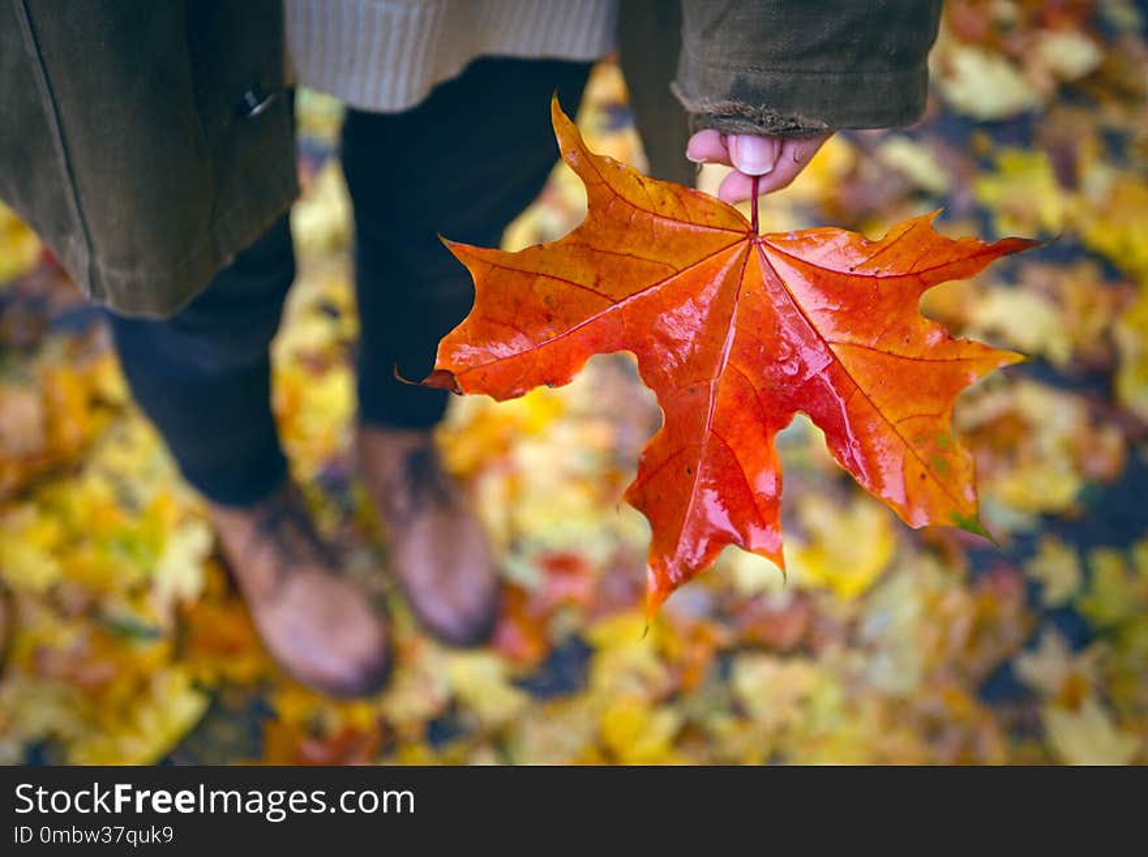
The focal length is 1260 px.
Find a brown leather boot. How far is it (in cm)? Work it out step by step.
Position in the image: (431, 535)
Endpoints: (378, 428), (478, 642)
Size in pixels = sqrt((478 - 378)^2 + (642 - 428)^2) = 236 px
Physical size: about 21.0 cm
Depth = focal length * physical size / size in pixels = 1260 * 21.0 / 236 = 112.1 cm
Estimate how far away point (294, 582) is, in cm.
107.4
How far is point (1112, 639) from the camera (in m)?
1.138
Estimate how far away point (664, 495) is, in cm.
62.6
